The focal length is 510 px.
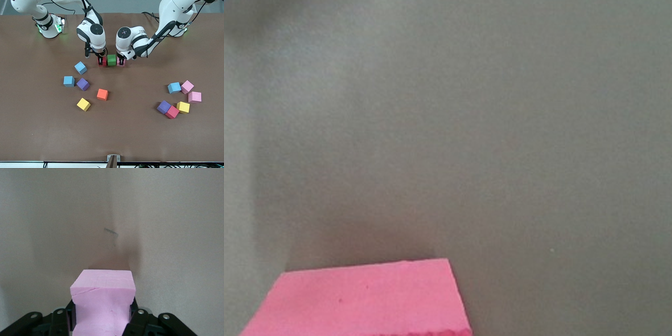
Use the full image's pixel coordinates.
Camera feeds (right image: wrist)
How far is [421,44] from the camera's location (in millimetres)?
178

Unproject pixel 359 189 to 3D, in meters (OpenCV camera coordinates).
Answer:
(-0.032, 0.008, 0.180)

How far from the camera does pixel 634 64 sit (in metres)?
0.187

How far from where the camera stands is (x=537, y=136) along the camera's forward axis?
18.5cm

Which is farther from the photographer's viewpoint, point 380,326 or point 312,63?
point 312,63

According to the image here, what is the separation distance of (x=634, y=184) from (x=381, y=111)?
0.094 meters

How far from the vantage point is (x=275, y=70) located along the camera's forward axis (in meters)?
0.174

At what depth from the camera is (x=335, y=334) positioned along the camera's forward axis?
0.120m

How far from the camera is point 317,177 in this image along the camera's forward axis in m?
0.178

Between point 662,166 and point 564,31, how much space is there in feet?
0.196

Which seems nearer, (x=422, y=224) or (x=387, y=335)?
(x=387, y=335)

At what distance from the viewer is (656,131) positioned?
190mm

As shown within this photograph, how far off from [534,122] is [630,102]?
0.035 m

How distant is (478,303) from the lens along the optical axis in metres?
0.188

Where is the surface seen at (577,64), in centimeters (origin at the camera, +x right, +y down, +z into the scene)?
(4.5, -3.6, 18.5)

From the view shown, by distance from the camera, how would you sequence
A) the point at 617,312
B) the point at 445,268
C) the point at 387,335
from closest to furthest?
the point at 387,335 → the point at 445,268 → the point at 617,312

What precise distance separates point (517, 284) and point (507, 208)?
0.093 feet

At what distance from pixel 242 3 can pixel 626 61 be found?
0.135 meters

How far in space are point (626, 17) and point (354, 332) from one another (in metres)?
0.140

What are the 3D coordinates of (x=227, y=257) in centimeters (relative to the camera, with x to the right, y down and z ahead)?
(-7.9, 3.2, 17.6)

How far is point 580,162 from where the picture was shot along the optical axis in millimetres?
188

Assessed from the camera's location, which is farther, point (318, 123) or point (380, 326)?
point (318, 123)

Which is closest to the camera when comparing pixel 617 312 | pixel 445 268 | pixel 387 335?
pixel 387 335
